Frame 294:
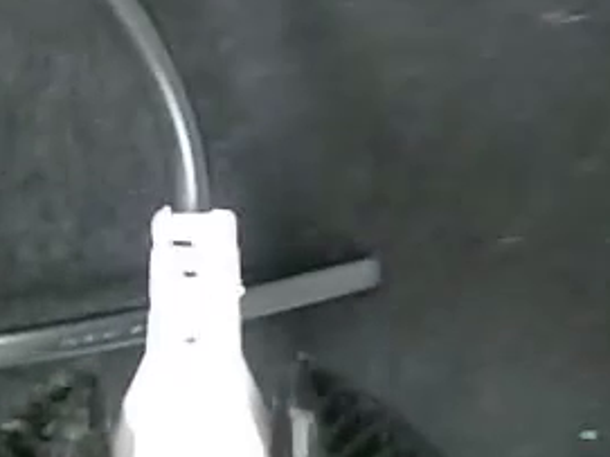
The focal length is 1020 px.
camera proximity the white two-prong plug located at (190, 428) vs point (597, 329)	the white two-prong plug located at (190, 428)
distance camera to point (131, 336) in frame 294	6 in
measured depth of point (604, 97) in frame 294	6 in
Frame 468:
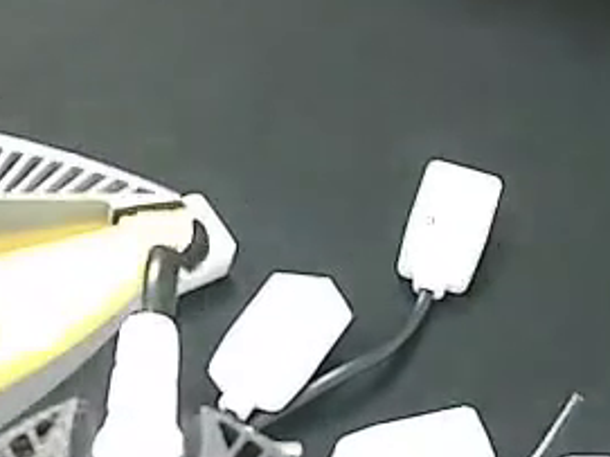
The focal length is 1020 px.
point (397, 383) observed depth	14 in
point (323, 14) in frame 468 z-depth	18 in
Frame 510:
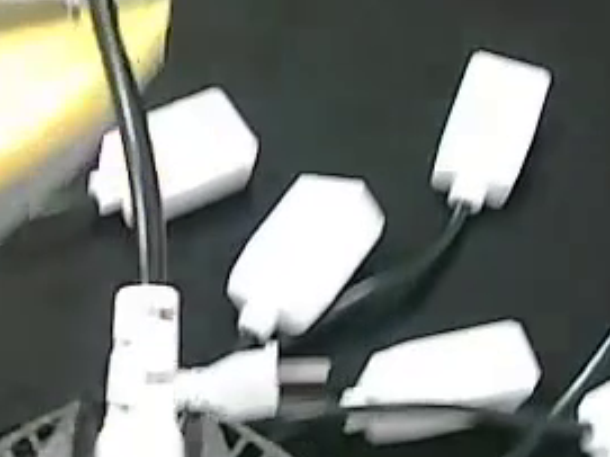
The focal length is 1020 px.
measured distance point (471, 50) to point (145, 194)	11 in
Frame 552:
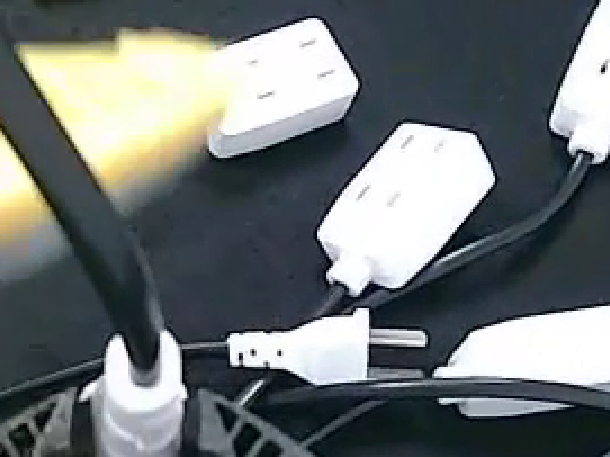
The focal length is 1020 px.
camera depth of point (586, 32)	13 in
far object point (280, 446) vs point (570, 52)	point (570, 52)
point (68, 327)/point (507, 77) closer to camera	point (68, 327)
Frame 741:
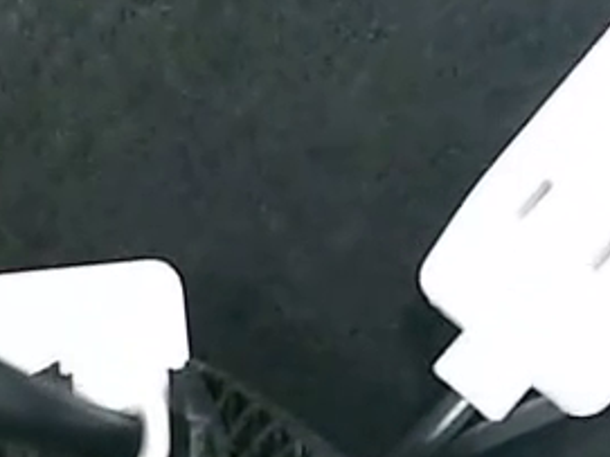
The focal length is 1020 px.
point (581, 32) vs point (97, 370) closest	point (97, 370)
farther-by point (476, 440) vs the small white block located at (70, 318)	1 in
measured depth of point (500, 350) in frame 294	6 in
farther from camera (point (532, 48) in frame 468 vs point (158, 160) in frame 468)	point (532, 48) in frame 468
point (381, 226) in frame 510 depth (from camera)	14 in
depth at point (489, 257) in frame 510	14 in
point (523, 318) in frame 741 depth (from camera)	5 in
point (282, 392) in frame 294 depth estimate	6 in
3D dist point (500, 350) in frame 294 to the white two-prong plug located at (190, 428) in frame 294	2 in
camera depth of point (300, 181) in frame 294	6 in
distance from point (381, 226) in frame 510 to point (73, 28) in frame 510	8 in
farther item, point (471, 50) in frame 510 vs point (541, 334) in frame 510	point (471, 50) in frame 510
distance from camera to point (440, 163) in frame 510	14 in
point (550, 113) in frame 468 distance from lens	18 in
